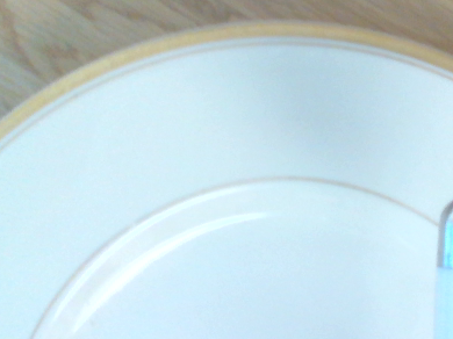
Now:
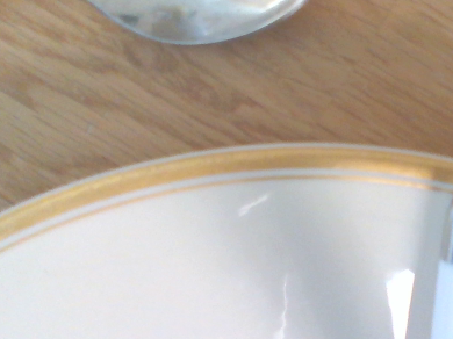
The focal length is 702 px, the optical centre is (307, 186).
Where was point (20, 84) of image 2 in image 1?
[83, 3]
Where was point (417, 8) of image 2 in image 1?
out of view
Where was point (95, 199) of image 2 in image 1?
[137, 58]
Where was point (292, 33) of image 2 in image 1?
out of view
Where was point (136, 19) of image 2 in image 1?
out of view
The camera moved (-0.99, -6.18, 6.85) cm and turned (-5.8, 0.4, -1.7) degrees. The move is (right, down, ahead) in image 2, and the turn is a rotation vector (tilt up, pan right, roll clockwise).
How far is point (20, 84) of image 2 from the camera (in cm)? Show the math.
Match in image 1: (83, 3)
Lens distortion: small
Without the rotation = (83, 3) rotated by (5.8, -0.4, 1.7) degrees = (77, -83)
Shift in y = -83 - 84 = -167 px
Pixels from centre = -83 - 186 = -269 px
Depth = (focal length × move down - pixels from centre × move ahead) / shift = (702 × (-6.18) - (-269) × 6.85) / (-167) = (-4338.36 - (-1842.65)) / (-167) = -2495.71 / (-167) = 14.9 cm
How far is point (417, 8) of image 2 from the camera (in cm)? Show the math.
Match in image 1: out of view, so can't triangulate
Estimated depth ≈ 15.4 cm
